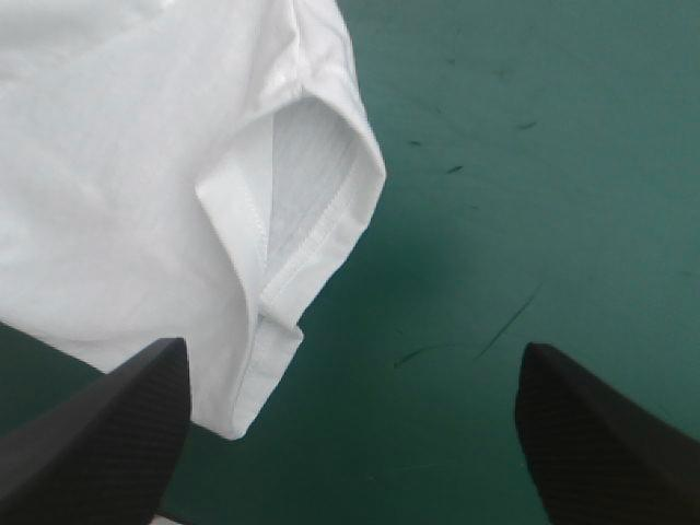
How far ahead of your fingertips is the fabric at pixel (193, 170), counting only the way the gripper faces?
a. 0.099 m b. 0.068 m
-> a
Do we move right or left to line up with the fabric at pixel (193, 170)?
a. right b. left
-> b
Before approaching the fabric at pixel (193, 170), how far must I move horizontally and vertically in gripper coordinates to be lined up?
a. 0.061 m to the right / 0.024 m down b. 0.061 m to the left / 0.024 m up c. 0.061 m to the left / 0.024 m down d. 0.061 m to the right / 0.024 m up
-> b
